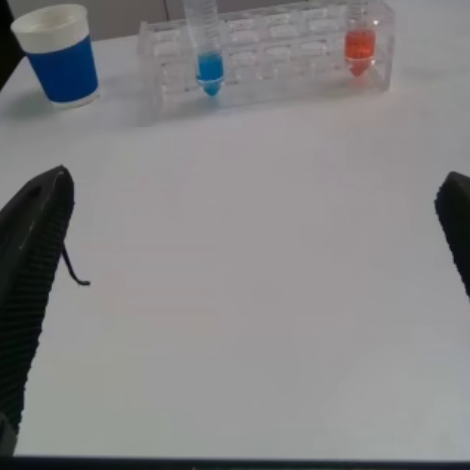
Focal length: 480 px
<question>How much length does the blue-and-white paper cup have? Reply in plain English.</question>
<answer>The longest side of the blue-and-white paper cup is approximately 10.5 centimeters.</answer>
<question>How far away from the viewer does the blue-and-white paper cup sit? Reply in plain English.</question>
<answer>From the viewpoint of this photo, the blue-and-white paper cup is 46.6 centimeters away.</answer>
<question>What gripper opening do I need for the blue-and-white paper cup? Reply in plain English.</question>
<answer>The blue-and-white paper cup is roughly 6.3 centimeters across.</answer>
